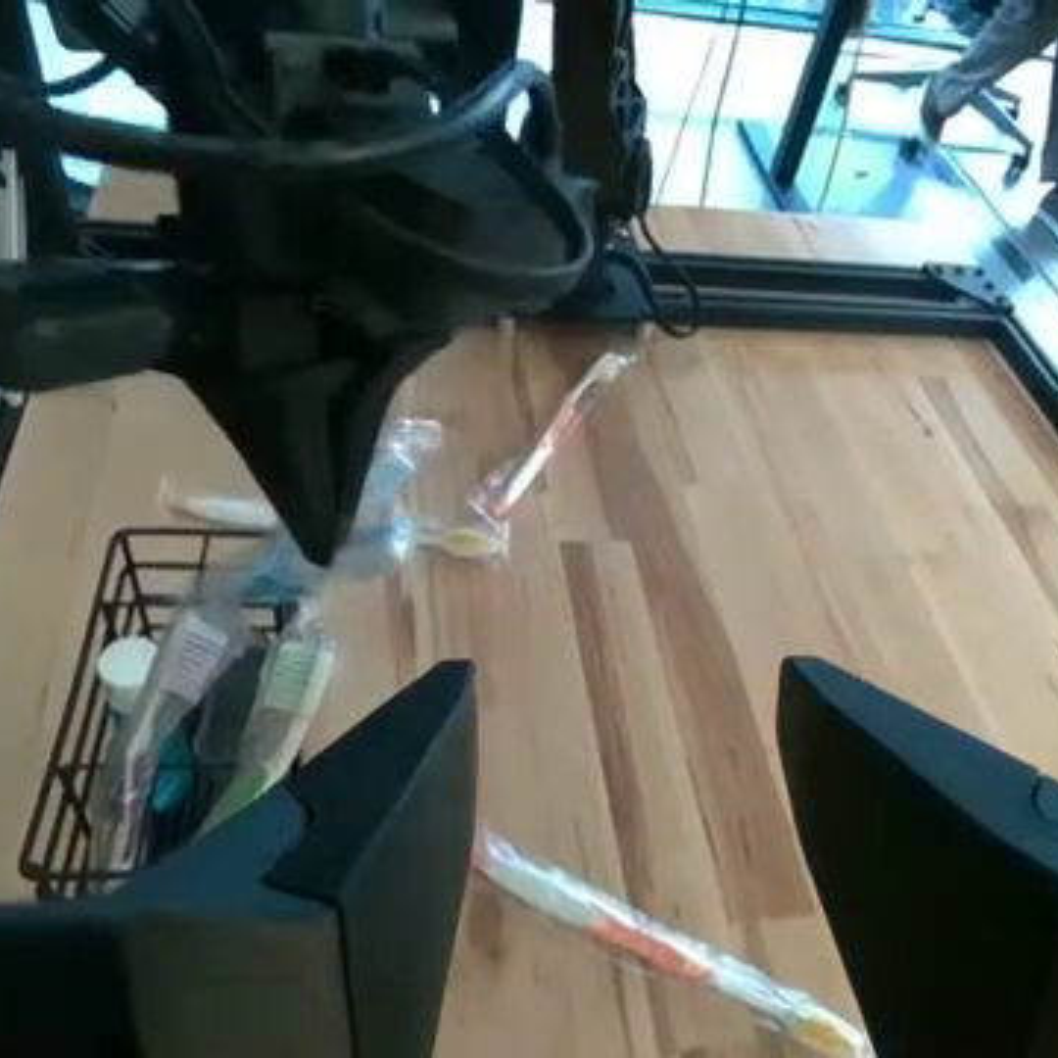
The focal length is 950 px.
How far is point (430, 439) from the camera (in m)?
0.61
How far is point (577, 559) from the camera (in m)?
0.56
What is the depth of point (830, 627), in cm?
55.4
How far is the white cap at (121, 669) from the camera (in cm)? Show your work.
Actual size ≈ 2.6 cm
Edge pixels: (107, 699), (138, 636)
Size in the image = √((138 - 107)² + (699 - 636)²) = 70 px
Depth = focal length × actual size / size in the image = 950 × 2.6 / 70 = 35.3 cm
